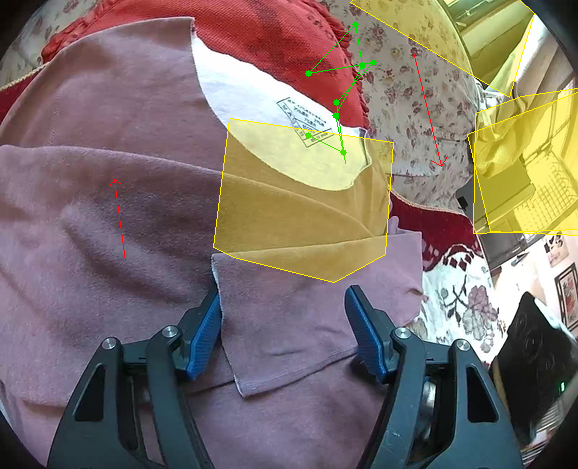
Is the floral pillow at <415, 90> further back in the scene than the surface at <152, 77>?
Yes.

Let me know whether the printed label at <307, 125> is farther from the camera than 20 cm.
No.

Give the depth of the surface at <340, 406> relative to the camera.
About 12.6 cm.

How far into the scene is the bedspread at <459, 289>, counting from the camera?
About 40.2 cm.

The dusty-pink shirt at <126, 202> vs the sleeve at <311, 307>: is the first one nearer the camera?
Yes.

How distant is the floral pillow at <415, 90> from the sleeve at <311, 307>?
About 48.8 cm.

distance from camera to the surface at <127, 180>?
About 8.4 cm.

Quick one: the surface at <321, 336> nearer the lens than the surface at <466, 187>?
Yes.

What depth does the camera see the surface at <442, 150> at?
About 48.2 cm.

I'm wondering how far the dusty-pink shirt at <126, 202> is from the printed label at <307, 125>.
About 12.6 cm.

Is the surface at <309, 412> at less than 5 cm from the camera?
No.

